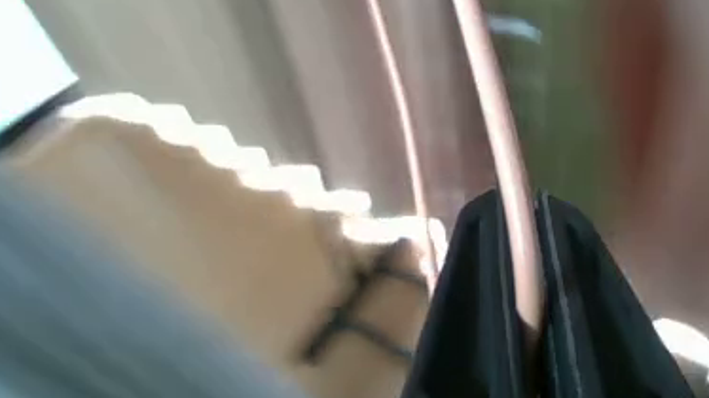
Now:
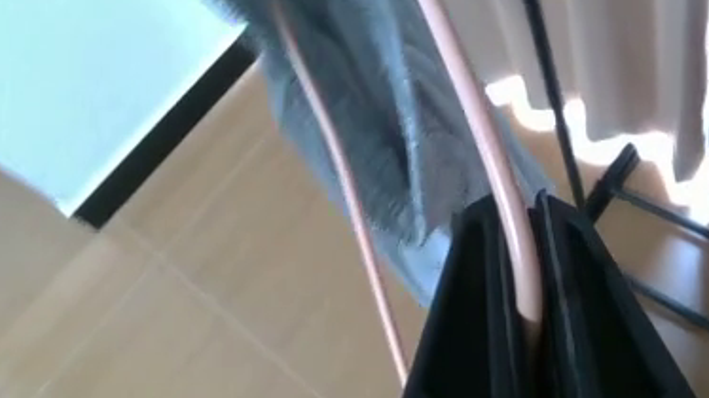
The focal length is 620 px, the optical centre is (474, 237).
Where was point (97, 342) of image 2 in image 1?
out of view
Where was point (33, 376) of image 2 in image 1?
out of view
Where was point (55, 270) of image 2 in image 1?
out of view
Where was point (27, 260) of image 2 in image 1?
out of view
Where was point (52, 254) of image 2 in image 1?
out of view
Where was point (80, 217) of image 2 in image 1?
out of view
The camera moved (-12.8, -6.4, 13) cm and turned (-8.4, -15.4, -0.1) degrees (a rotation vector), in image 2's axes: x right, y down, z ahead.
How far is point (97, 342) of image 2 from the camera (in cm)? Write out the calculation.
In image 1: out of view, so can't triangulate
Estimated depth ≈ 152.2 cm
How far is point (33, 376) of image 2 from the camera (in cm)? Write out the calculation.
In image 1: out of view, so can't triangulate
Estimated depth ≈ 154.2 cm
